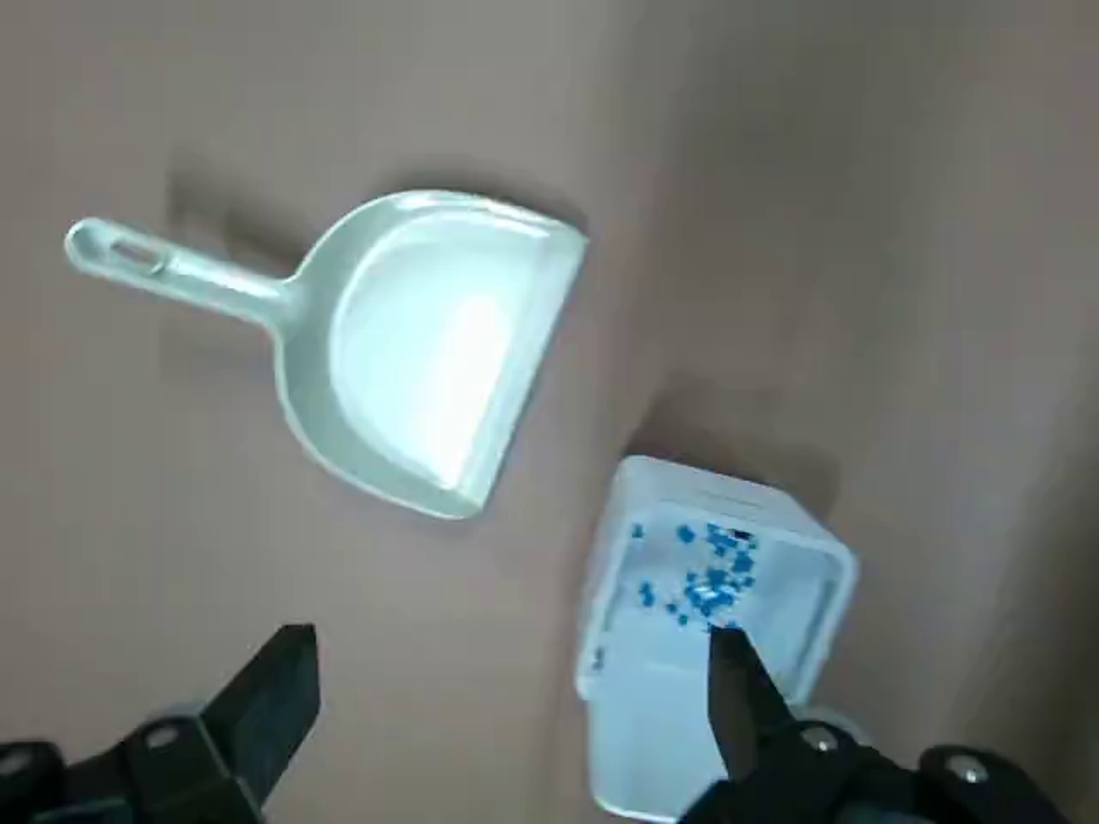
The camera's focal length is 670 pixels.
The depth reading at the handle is sixteen inches.
